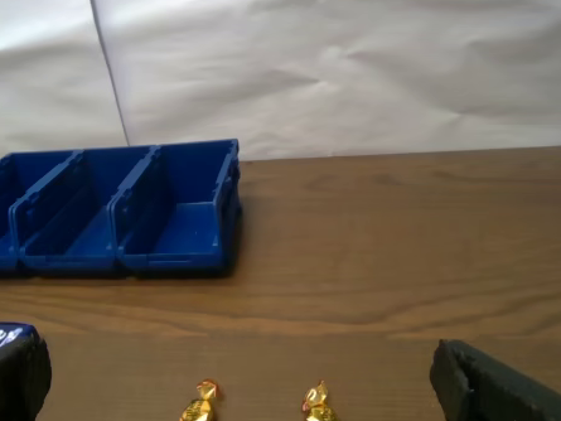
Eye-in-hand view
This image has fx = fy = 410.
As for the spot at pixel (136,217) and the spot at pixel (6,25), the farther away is the spot at pixel (6,25).
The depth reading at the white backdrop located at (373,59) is 52.7cm.
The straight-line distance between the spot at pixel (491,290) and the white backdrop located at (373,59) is 31.1cm.
